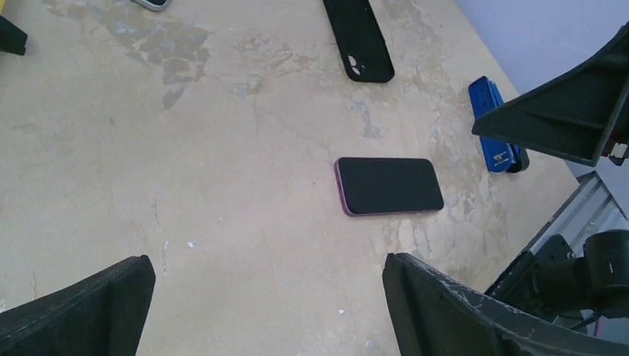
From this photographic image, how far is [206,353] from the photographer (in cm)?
32.6

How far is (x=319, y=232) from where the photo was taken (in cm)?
42.3

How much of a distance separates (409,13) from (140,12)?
416mm

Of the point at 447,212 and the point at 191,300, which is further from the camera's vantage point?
the point at 447,212

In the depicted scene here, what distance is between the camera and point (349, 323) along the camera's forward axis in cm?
40.0

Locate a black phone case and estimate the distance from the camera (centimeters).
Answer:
(356,32), 56.6 centimeters

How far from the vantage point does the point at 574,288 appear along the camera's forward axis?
48.7cm

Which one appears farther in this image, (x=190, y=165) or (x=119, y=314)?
(x=190, y=165)

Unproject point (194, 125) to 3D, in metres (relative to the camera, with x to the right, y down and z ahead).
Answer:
(-0.122, -0.053, 0.400)

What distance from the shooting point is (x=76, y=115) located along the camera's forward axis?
13.70 inches

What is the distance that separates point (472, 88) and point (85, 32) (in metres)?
0.54

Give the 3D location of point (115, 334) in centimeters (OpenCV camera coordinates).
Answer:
(-5.9, 4.7, 11.3)

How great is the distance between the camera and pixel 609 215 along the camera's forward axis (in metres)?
0.70

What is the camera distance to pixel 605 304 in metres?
0.45

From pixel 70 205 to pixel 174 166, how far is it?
95mm

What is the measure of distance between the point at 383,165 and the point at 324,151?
0.261ft

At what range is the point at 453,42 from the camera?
67.9 cm

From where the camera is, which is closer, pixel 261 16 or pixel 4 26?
pixel 4 26
